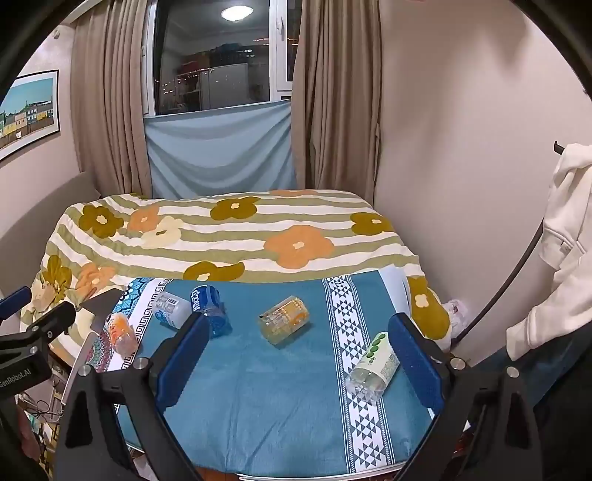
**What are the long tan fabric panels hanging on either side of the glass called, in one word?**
Curtains

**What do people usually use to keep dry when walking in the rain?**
An umbrella or raincoat

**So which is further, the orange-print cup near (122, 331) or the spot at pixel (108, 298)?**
the spot at pixel (108, 298)

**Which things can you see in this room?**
There are several cups, a blue cloth, a bed, a window, a framed picture and a white garment.

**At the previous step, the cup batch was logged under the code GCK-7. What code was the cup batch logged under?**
The cup batch was logged under the code GCK-7.

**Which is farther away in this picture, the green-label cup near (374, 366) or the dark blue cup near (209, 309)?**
the dark blue cup

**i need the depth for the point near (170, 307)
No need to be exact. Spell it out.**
thirty-seven centimetres

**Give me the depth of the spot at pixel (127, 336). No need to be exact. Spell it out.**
thirty-one centimetres

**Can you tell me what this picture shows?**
A gripper with dark blue pads reaches toward a cloth-covered surface holding several cups, with a flowery bed behind it in a bedroom.

